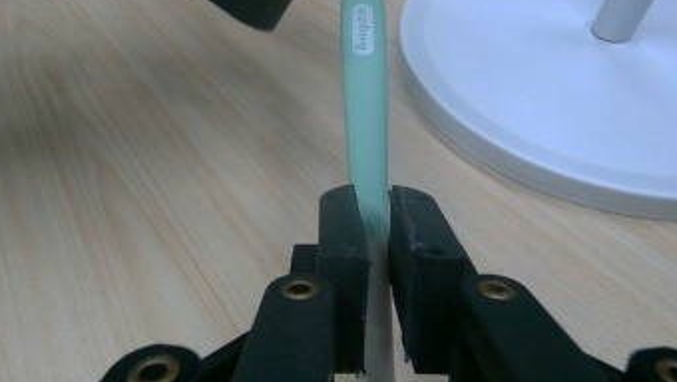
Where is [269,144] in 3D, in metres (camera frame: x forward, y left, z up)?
(0.196, 0.031, 0.021)

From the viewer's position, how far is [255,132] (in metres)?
0.201

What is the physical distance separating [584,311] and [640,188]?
0.052 metres

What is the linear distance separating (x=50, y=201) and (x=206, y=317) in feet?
0.306

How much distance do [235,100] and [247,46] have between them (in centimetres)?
4.4

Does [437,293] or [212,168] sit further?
[212,168]

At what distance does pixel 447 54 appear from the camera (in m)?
0.211

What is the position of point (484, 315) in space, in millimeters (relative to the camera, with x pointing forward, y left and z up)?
(63, -21, -18)

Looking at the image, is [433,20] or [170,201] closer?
[170,201]

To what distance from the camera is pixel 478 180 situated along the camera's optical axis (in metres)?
0.177

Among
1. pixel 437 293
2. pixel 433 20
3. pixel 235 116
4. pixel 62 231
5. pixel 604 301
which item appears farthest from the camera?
pixel 433 20

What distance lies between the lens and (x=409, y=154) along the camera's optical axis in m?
0.188

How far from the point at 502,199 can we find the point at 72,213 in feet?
0.576

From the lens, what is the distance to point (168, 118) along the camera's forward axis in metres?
0.210

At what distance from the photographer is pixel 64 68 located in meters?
0.240

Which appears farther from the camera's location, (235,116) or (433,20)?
(433,20)

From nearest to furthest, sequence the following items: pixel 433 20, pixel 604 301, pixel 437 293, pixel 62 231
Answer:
pixel 437 293, pixel 604 301, pixel 62 231, pixel 433 20

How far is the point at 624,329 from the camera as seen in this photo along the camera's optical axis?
13.8 centimetres

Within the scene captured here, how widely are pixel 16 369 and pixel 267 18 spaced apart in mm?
140

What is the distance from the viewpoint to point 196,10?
26.8 centimetres

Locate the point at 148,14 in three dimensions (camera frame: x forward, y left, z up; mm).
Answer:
(269, 119, 110)

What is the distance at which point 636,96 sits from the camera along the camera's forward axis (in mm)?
187

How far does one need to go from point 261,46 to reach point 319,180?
0.102 meters
